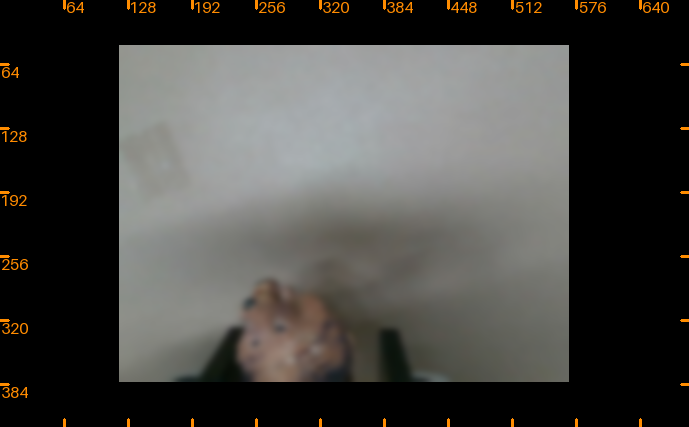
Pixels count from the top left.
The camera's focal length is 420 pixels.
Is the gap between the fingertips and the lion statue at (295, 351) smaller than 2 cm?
no
